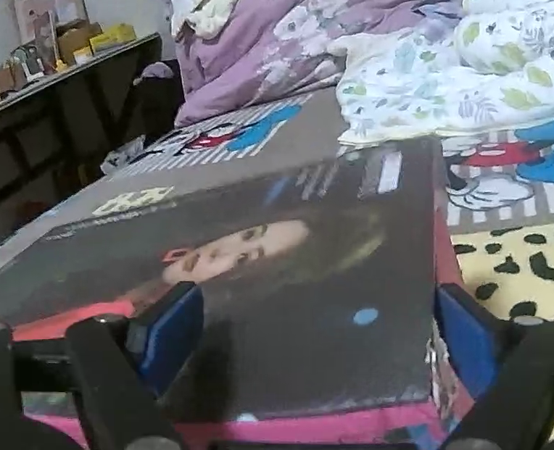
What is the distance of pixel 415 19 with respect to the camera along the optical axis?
107.1cm

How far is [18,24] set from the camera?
6.772 feet

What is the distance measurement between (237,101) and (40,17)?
1.356 meters

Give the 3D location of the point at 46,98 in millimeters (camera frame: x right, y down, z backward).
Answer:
(-994, -518, -2113)

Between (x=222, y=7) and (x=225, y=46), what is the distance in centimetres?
9.1

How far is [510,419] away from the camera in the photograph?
0.063m

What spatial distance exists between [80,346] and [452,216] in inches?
17.92

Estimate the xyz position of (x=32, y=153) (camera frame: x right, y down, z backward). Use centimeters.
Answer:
(-104.8, -28.1, -212.4)

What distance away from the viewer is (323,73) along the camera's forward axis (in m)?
1.117

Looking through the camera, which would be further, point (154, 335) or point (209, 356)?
point (209, 356)

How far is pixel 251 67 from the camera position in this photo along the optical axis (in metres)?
1.162

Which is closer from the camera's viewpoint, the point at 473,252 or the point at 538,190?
the point at 473,252

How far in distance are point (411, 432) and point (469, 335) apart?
2.3 centimetres

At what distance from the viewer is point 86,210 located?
90.1 cm

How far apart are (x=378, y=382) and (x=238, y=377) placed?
0.114 ft

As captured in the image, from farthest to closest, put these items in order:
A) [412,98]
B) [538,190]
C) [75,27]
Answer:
[75,27] > [412,98] > [538,190]

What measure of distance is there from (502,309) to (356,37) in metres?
0.817

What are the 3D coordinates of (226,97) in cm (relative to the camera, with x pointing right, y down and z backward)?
(-11.6, -28.7, -119.7)

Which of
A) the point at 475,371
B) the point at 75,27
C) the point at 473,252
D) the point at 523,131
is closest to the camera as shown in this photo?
the point at 475,371

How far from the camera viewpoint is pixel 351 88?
3.018ft

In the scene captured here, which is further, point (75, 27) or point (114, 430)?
point (75, 27)

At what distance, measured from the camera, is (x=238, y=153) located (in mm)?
908

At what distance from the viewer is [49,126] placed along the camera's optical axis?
2208 mm
